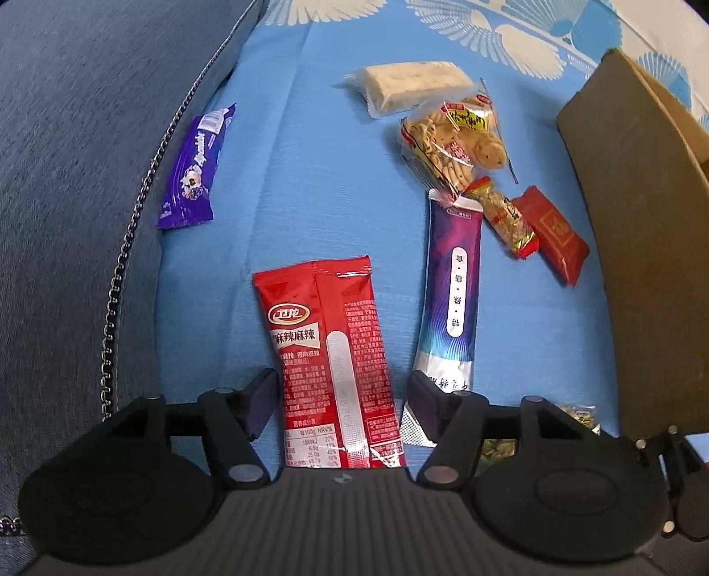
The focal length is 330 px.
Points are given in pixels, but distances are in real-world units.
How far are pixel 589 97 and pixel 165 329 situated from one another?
1.360 ft

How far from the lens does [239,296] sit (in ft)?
0.566

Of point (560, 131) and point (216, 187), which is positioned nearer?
point (216, 187)

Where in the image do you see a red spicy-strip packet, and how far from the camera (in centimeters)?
(330,356), 15.3 centimeters

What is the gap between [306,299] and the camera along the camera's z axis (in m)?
0.164

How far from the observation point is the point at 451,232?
0.636 ft

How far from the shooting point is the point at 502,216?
0.674 feet

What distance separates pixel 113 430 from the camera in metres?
0.064

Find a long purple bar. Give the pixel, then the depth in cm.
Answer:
[453, 289], 17.7 cm

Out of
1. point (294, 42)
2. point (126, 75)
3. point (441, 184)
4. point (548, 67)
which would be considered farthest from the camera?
point (548, 67)

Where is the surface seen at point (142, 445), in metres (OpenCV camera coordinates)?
(-0.050, 0.037, 0.060)

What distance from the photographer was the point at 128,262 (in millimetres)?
143

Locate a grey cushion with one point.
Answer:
(65,178)

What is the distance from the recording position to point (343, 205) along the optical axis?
0.668 feet

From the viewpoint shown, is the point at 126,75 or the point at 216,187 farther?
the point at 216,187

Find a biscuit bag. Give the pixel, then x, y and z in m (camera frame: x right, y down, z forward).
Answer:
[453,142], at (0.066, -0.097, 0.198)

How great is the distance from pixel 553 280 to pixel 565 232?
0.136 ft

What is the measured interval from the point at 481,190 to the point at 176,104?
21.9 cm

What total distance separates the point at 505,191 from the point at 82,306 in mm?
281

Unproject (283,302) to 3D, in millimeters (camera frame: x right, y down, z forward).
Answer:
(-35, 7, 162)

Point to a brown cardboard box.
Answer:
[645,222]

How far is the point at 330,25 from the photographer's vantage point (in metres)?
0.300
